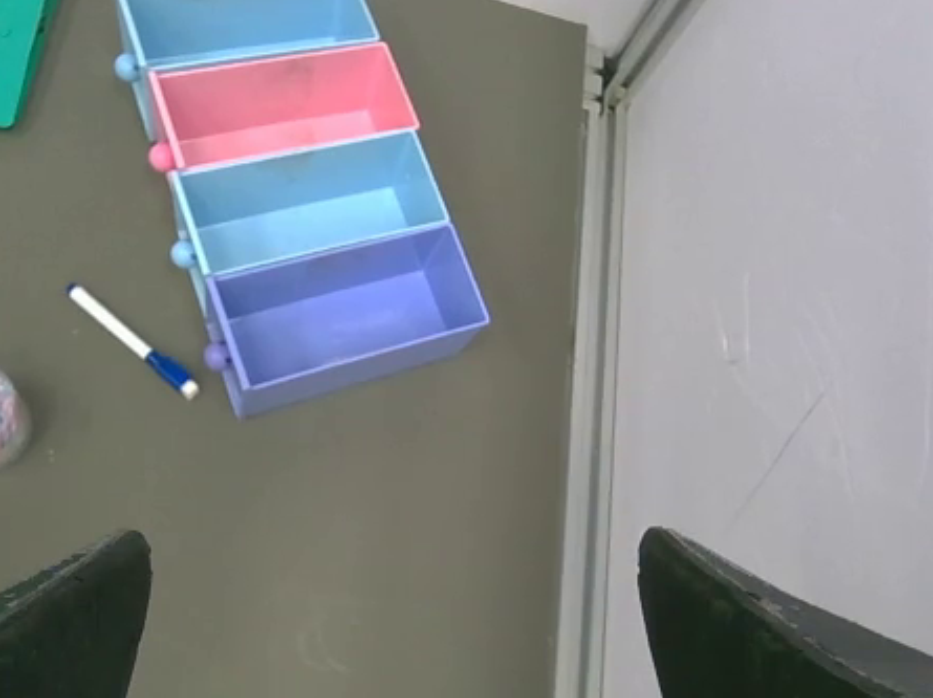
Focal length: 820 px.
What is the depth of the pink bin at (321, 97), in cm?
56.9
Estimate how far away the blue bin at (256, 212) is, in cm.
55.5
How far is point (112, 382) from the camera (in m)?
0.542
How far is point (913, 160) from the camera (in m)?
0.388
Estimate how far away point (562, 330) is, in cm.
63.2
